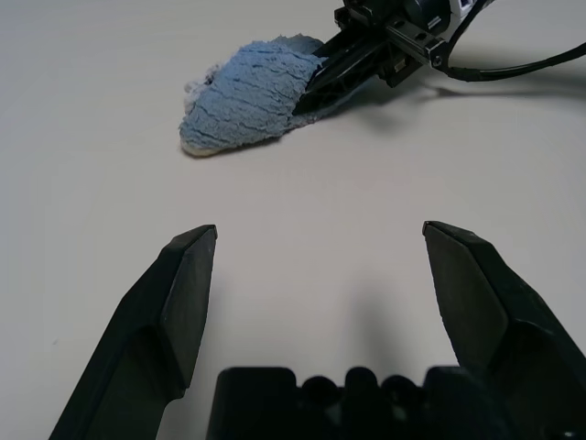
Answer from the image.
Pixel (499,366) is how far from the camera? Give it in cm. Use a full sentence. The camera sees pixel (499,366) at a depth of 8.1 cm.
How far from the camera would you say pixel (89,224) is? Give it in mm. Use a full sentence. From where the picture was taken, pixel (89,224) is about 189 mm away.
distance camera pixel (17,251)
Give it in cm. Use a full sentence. Pixel (17,251) appears at a camera distance of 17.5 cm.
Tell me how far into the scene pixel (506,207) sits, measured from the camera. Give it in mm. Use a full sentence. The depth of pixel (506,207) is 213 mm.
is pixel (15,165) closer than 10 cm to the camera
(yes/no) No
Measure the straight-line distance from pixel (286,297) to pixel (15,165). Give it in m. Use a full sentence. Going straight from pixel (286,297) to pixel (15,165) covers 0.184 m.
